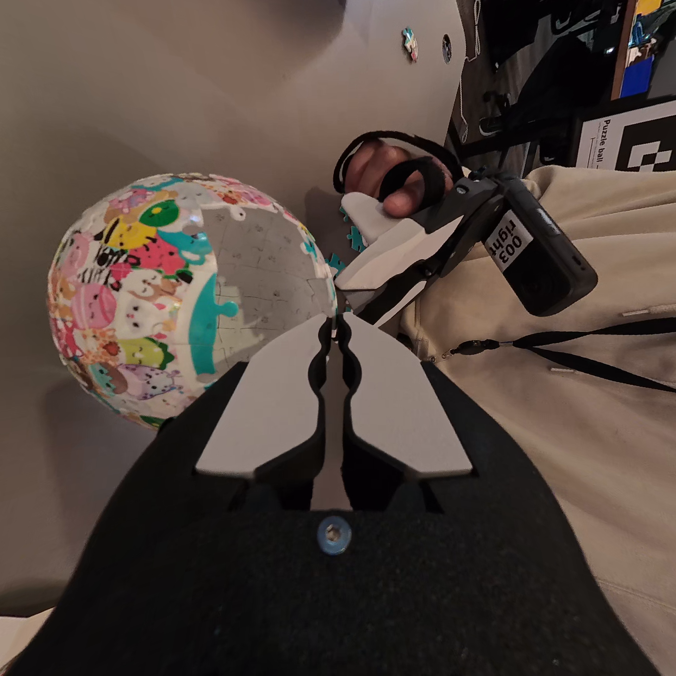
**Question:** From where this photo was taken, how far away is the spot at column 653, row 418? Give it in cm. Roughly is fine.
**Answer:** Roughly 31 cm

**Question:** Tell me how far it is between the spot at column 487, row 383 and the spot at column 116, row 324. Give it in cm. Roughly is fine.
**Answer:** Roughly 45 cm

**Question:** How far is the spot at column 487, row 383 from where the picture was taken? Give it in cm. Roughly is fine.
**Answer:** Roughly 42 cm

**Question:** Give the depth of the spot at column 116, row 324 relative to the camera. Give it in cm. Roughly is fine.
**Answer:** Roughly 9 cm

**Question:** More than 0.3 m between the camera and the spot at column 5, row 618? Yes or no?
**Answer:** No

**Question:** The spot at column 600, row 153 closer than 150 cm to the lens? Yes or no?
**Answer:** Yes

